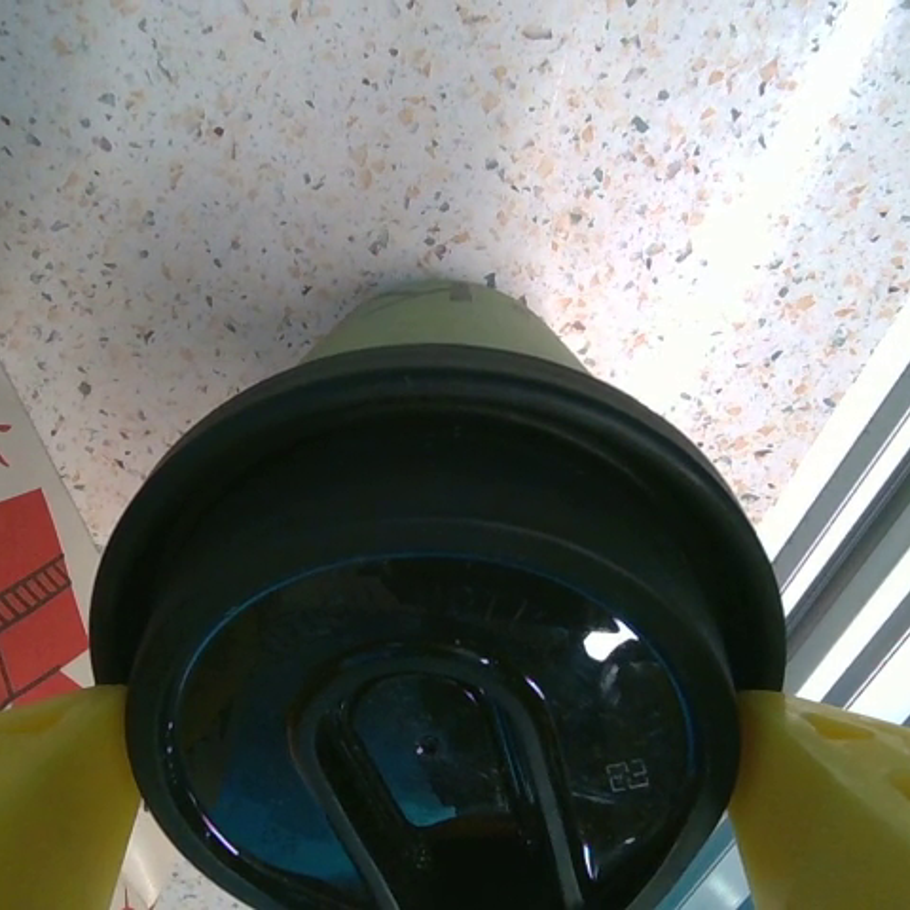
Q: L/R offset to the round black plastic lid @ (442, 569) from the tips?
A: 0.1 centimetres to the right
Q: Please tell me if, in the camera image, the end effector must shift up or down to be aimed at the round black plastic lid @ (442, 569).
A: Up
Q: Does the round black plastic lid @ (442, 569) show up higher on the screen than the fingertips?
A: Yes
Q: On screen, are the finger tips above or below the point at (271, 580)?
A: Below
